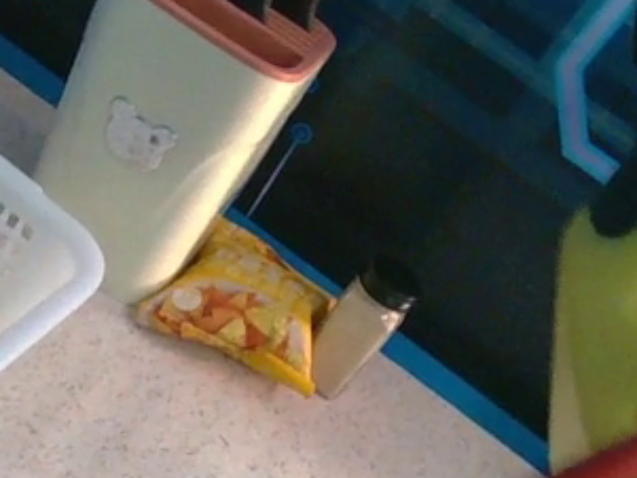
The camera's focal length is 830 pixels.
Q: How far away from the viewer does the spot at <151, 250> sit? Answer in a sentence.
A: I'd estimate 54.4 cm.
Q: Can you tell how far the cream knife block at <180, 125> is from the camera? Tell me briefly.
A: 49.4 cm.
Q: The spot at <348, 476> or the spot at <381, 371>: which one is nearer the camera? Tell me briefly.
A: The spot at <348, 476>, by the look of it.
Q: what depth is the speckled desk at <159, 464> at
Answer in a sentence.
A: It's roughly 47.6 cm from the lens.
